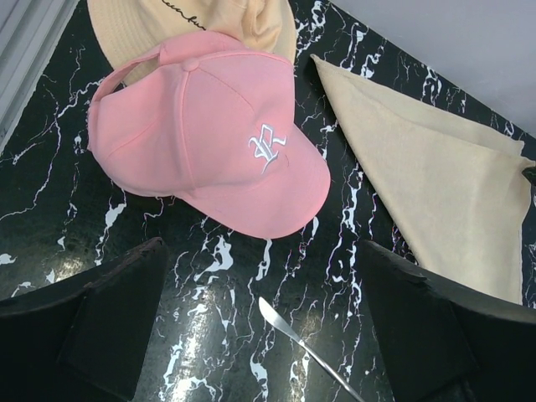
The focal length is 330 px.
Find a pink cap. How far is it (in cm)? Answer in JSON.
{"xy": [203, 133], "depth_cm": 27.7}
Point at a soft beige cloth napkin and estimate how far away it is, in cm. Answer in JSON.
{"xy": [447, 179], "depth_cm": 54.2}
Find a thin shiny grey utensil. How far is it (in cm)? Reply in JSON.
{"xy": [269, 313], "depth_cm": 39.2}
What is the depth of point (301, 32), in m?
0.465
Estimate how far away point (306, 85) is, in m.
0.456
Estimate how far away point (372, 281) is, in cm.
13.4
